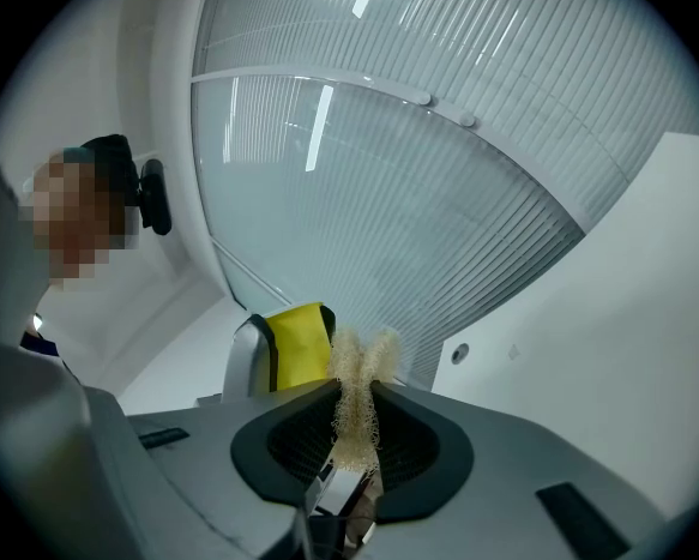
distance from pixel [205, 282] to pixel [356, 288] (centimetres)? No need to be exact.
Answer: around 237 cm
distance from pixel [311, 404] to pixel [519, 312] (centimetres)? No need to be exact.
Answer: around 43 cm
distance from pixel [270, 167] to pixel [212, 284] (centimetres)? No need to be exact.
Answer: around 217 cm
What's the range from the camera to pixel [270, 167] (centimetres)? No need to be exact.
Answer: around 56 cm
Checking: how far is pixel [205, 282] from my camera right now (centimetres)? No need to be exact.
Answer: around 206 cm
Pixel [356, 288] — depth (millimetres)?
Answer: around 687 mm
